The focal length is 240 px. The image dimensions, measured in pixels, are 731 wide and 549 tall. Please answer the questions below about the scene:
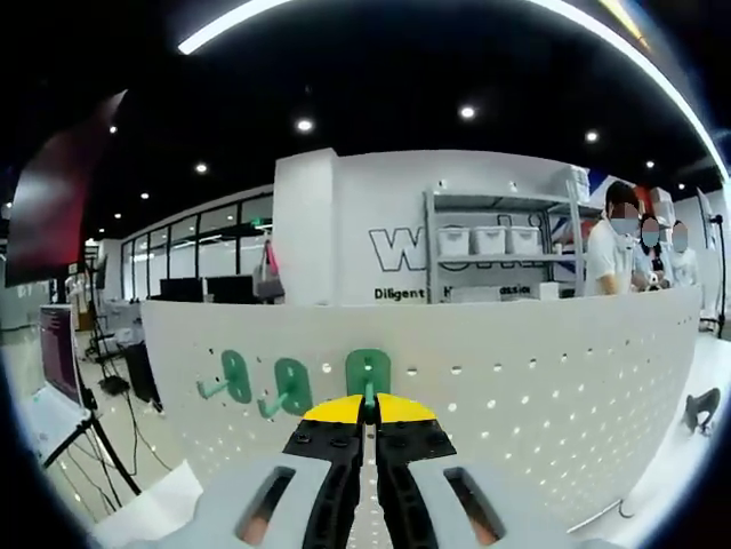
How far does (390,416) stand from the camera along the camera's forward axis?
0.291 ft

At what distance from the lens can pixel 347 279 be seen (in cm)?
266.7

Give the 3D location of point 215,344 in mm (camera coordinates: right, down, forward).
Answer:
(-121, 49, 158)

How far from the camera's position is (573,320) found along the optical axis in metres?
0.11

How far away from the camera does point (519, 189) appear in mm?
2323

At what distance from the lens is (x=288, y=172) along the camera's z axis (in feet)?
8.08

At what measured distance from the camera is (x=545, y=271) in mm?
2239

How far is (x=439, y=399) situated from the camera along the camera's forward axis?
0.13m

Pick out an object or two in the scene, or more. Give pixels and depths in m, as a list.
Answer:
- pegboard (514, 400): 0.120 m

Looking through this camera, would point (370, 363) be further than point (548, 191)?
No

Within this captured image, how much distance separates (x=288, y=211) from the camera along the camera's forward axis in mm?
2462

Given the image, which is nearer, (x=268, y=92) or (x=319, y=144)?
(x=268, y=92)

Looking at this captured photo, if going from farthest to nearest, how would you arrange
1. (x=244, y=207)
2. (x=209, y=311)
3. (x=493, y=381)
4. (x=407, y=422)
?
(x=244, y=207) → (x=209, y=311) → (x=493, y=381) → (x=407, y=422)

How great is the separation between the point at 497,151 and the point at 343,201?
202.4 cm

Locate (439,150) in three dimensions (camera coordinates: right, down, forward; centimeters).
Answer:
(82.8, -156.6, 247.2)

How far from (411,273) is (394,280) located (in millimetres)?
199

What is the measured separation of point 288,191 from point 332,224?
0.68 meters

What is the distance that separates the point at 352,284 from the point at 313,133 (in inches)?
75.44
